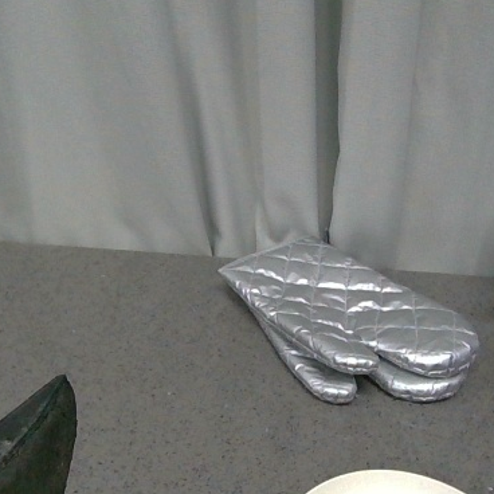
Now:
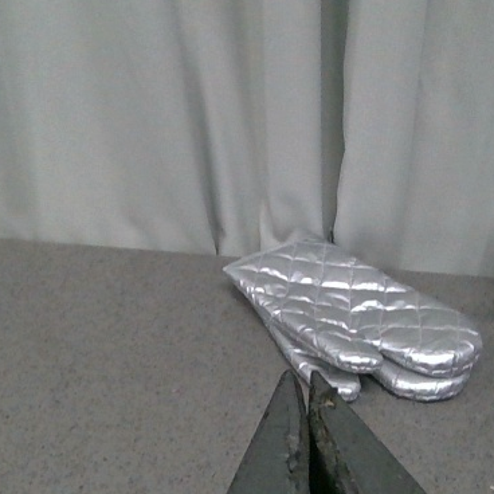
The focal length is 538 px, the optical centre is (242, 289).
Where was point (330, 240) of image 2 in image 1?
[326, 241]
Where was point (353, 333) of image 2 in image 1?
[349, 334]
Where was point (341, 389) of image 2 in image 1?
[337, 391]
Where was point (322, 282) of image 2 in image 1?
[318, 283]
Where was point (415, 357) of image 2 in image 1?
[411, 358]
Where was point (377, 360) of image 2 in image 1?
[374, 361]
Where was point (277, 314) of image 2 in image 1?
[273, 316]
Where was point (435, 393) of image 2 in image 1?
[432, 394]
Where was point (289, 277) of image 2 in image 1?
[284, 278]
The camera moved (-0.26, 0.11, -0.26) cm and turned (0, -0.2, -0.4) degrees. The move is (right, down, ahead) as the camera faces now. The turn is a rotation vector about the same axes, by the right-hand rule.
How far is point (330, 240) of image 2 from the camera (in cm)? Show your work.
Same point in image 1: (326, 241)
Lens distortion: small
Without the rotation = (326, 241) rotated by (0, 0.2, 0.4) degrees = (328, 242)
Shift in x = 328 - 330 = -2 px, too small to triangulate
Estimated depth ≈ 68.3 cm
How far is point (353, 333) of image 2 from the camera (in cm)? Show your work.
Same point in image 1: (349, 334)
Lens distortion: small
Without the rotation = (349, 334) rotated by (0, 0.2, 0.4) degrees = (351, 335)
Shift in x = 351 - 353 = -2 px, too small to triangulate
Estimated depth ≈ 52.9 cm
